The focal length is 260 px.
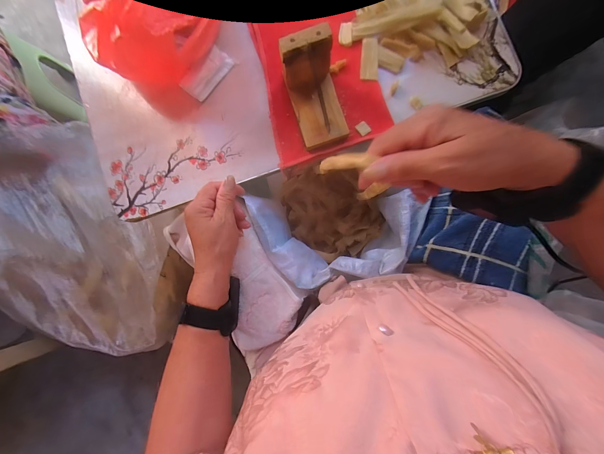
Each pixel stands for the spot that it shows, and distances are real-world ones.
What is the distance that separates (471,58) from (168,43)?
38.7 centimetres

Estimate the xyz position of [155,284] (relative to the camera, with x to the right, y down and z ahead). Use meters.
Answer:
(-0.290, 0.114, 0.517)

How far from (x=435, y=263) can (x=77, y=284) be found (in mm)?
666

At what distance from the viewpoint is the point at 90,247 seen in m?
0.561

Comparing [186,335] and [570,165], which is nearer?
[570,165]

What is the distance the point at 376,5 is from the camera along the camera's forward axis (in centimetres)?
36.4

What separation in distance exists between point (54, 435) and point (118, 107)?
1085 millimetres

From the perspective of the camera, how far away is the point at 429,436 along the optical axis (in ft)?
0.479

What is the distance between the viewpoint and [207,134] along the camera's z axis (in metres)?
0.374

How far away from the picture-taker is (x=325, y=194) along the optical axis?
56.7cm

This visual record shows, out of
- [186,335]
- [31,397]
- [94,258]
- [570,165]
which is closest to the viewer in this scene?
[570,165]

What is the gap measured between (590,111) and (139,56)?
1.238 metres

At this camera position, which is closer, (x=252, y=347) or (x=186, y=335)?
(x=186, y=335)

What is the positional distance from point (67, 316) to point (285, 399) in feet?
1.922

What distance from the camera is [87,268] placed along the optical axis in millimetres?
542

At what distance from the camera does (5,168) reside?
20.03 inches

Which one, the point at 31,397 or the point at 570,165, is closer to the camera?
the point at 570,165

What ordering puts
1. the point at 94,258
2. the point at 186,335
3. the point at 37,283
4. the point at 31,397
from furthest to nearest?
1. the point at 31,397
2. the point at 94,258
3. the point at 37,283
4. the point at 186,335

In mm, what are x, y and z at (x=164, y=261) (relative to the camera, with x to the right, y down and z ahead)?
(-280, 71, 531)

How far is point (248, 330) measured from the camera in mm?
379

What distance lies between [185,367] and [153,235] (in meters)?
0.346

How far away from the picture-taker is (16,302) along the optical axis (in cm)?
47.5

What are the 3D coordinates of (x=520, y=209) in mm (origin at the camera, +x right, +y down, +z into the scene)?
(189, -15, 226)
